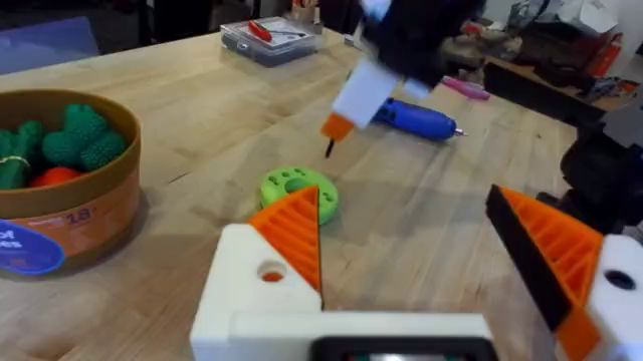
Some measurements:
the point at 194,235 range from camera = 35.5 cm.
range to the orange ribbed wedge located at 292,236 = 12.9 cm.
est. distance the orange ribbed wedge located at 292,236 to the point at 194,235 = 25.3 cm.
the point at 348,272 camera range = 36.2 cm.
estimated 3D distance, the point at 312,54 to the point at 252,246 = 78.6 cm.
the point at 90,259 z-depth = 29.9 cm.
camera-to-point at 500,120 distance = 76.9 cm.
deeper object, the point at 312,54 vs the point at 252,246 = The point at 312,54.
